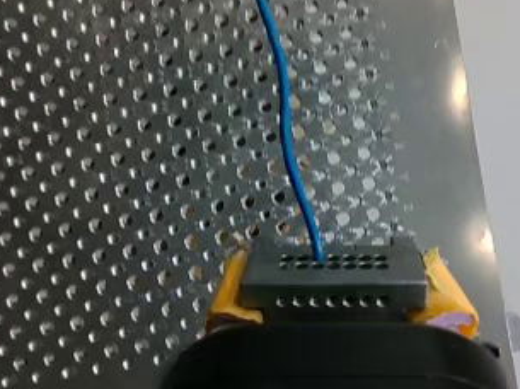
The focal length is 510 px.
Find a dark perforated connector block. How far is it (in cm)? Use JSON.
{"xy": [365, 285], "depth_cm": 10.8}
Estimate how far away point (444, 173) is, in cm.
33.2
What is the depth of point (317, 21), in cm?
33.9
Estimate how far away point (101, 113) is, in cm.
33.9
